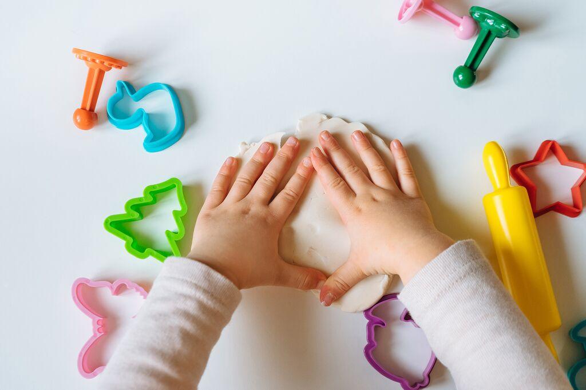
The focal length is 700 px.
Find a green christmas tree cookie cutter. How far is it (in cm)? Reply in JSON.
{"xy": [138, 215], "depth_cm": 50.3}
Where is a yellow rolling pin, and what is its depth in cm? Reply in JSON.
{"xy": [519, 246], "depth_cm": 46.5}
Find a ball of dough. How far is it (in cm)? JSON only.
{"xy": [318, 213], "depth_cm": 49.0}
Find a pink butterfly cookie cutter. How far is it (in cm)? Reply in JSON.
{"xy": [97, 316], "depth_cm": 49.8}
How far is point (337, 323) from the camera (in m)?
0.491
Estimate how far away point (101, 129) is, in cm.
52.4
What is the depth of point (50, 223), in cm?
51.9
